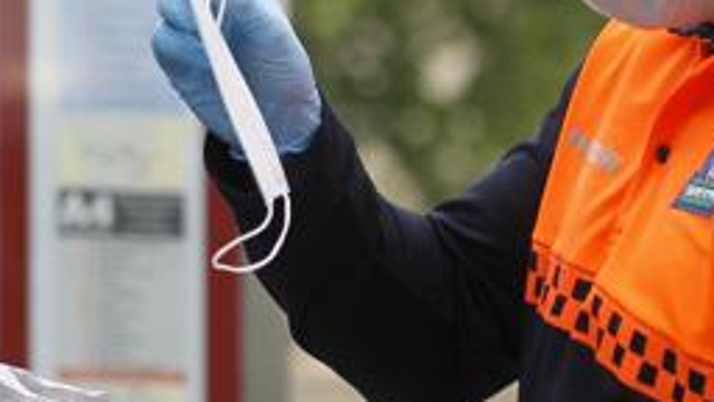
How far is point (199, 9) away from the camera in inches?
214

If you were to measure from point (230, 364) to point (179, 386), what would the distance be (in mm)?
107

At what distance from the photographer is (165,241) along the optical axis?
10.3 m

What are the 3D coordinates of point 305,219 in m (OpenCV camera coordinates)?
(-0.05, 0.02, 5.58)

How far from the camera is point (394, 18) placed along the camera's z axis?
1037 inches

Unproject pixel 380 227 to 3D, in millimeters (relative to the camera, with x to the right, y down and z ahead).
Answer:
(24, 27, 5711)

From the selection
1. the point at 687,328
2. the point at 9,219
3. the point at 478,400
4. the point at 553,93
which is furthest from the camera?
the point at 553,93

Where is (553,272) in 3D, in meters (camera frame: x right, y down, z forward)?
(0.19, 0.07, 5.40)

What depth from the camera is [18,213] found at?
1013 cm

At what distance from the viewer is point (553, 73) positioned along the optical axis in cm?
2627

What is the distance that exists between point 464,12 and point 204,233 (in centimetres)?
1605

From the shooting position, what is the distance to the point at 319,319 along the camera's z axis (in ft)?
18.8

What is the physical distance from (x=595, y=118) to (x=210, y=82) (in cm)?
38

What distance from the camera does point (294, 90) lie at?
5567 millimetres

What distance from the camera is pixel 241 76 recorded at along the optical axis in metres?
5.47

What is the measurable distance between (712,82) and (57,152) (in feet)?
16.6

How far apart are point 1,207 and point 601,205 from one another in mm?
4876

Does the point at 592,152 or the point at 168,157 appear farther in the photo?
the point at 168,157

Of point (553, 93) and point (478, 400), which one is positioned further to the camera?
point (553, 93)

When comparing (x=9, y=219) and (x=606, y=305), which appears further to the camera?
(x=9, y=219)

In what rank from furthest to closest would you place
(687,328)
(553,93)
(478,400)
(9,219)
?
(553,93), (9,219), (478,400), (687,328)

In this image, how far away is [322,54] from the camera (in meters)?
26.1

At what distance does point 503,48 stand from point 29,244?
16313 mm
